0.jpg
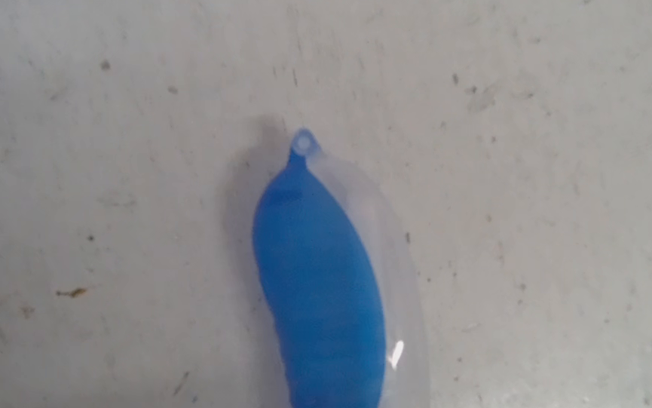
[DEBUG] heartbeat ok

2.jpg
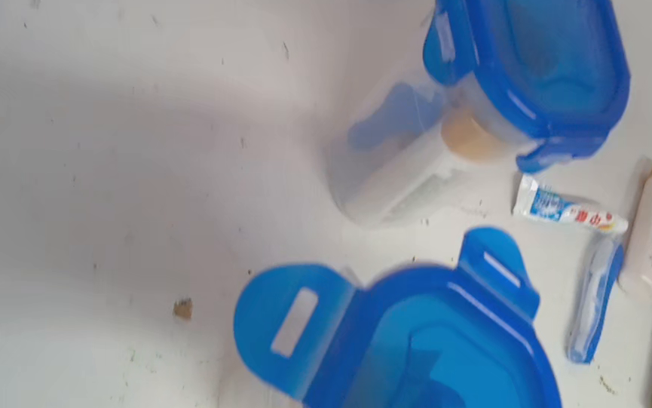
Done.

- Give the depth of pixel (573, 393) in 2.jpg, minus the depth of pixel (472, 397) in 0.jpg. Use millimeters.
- 255 mm
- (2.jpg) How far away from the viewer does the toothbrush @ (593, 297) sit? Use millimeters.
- 377 mm
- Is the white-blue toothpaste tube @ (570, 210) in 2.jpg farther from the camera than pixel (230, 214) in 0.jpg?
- Yes
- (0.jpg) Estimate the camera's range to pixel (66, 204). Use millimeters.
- 93 mm
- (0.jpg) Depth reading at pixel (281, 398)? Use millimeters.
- 92 mm
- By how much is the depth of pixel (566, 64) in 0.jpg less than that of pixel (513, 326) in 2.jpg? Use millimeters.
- 52 mm
